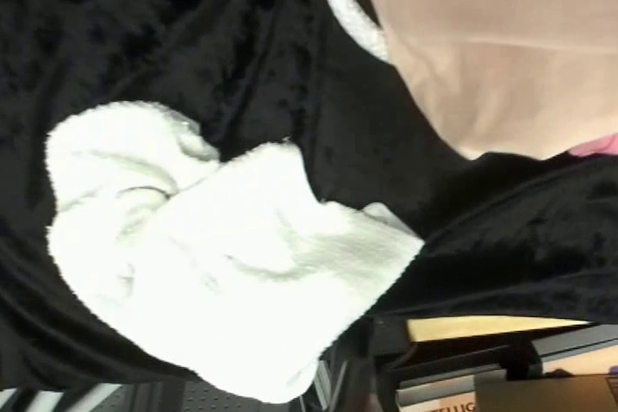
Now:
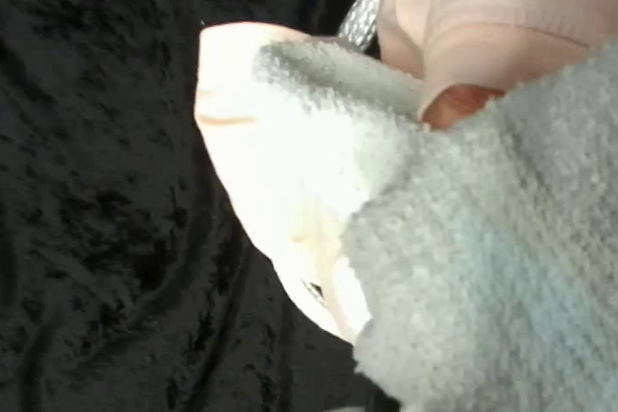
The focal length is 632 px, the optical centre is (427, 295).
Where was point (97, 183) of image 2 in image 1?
out of view
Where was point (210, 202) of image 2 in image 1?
out of view
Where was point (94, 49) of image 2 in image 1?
out of view
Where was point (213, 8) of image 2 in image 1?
out of view
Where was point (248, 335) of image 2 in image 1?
[284, 64]
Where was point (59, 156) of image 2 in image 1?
out of view
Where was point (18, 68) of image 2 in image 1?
out of view
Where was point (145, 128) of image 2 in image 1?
out of view
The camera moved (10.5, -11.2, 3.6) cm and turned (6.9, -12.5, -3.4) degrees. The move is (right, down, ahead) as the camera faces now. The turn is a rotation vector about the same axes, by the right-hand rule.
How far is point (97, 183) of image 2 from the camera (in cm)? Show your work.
Same point in image 1: out of view, so can't triangulate
Depth ≈ 31.5 cm
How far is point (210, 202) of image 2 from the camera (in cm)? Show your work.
Same point in image 1: out of view, so can't triangulate
Depth ≈ 31.1 cm
